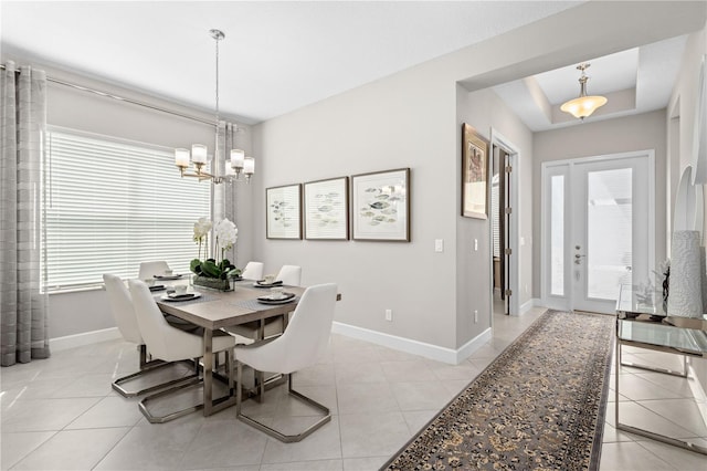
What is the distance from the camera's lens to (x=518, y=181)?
4.85 m

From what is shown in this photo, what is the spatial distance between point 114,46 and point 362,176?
101 inches

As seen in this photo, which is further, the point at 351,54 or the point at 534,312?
the point at 534,312

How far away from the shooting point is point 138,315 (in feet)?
7.40

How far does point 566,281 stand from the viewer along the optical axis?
17.0 feet

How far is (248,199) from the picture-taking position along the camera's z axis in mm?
5188

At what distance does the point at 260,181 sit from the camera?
16.8 feet

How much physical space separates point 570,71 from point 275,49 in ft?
10.8

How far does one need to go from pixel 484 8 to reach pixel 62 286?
463cm

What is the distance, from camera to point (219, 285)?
2863 mm

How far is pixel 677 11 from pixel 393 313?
310cm

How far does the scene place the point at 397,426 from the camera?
6.99ft

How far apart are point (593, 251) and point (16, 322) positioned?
266 inches

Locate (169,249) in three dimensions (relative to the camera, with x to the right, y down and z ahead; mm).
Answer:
(-2339, 176, 4379)

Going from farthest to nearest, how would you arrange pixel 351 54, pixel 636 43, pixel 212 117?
pixel 212 117 → pixel 351 54 → pixel 636 43

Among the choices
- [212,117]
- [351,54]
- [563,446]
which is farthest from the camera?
[212,117]

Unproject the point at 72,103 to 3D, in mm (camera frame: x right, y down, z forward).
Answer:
(-2899, -1361, 3551)

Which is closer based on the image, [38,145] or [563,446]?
[563,446]

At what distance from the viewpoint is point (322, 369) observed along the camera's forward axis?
2.99m

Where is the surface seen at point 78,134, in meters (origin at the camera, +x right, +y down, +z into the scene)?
(-2.87, -1.06, 3.60)

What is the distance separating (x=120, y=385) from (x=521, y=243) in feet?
16.1

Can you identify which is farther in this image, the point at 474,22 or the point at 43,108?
the point at 43,108

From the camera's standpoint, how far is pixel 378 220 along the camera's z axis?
366cm
